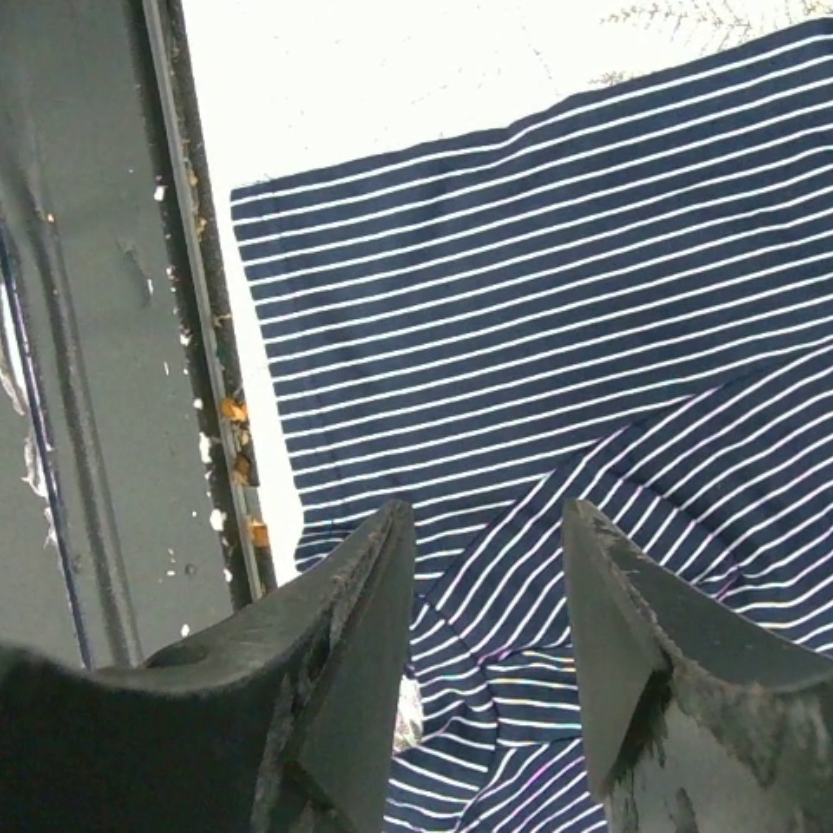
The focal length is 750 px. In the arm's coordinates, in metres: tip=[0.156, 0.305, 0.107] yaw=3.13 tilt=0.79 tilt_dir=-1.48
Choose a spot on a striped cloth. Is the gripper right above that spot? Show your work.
Striped cloth: pixel (639, 304)
Where the gripper would land: (522, 452)
Error right in the picture ≈ 0.037 m
Error up in the picture ≈ 0.047 m
Picture right, in the arm's axes = (cos(yaw), sin(yaw)) = (cos(3.13), sin(3.13)) = (-1.000, 0.012)
Picture up, in the arm's axes = (-sin(yaw), cos(yaw)) = (-0.012, -1.000)
Move = error right · picture right + error up · picture up = 0.037 · (-1.000, 0.012) + 0.047 · (-0.012, -1.000) = (-0.038, -0.047) m
Goal = tip + move = (0.156, 0.305) + (-0.038, -0.047) = (0.118, 0.258) m
Distance to move = √((-0.038)² + (-0.047)²) = 0.060 m
Lined up (within 0.02 m)? 0.060 ≥ 0.02, so no
